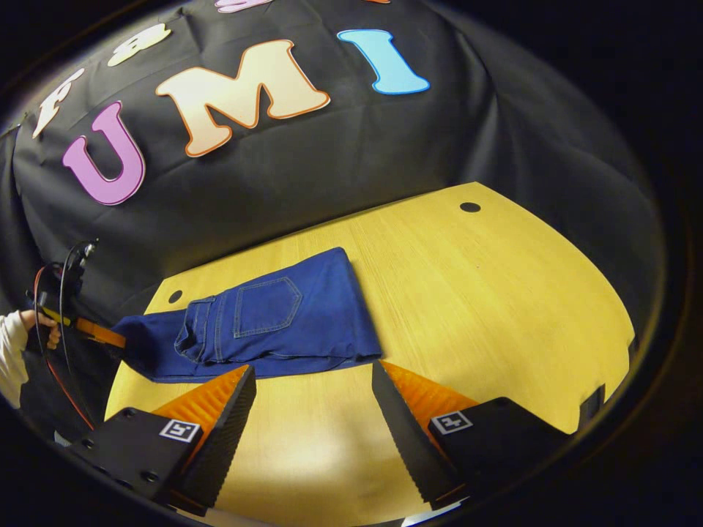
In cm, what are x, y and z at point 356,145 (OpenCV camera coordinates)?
(2.5, -32.0, 50.1)

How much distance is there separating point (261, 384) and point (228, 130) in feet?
1.92

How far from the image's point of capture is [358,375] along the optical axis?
0.958 feet

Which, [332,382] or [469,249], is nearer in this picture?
[332,382]

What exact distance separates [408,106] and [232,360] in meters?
0.74

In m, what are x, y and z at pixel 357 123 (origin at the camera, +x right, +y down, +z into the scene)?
(0.031, -0.373, 0.465)

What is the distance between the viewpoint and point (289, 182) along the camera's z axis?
1.727 ft

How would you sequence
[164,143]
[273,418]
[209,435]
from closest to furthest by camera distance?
[209,435], [273,418], [164,143]

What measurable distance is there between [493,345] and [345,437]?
24.0 cm

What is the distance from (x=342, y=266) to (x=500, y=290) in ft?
0.94

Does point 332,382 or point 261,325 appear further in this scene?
point 261,325

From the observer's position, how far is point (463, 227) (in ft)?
1.63

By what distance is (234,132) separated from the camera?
0.41 meters

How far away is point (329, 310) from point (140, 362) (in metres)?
0.43

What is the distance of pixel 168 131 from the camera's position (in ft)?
1.10

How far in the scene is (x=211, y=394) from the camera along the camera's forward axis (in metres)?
0.09

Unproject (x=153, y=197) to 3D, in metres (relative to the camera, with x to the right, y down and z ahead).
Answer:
(-0.497, -0.205, 0.423)

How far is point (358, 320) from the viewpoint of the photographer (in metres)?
0.32

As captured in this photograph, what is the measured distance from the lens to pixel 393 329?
0.34 metres

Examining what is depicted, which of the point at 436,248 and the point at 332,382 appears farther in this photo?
the point at 436,248

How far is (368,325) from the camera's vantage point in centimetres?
32.0

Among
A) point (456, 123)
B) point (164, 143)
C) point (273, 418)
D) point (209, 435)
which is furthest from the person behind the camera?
point (456, 123)

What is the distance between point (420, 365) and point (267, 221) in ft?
1.70
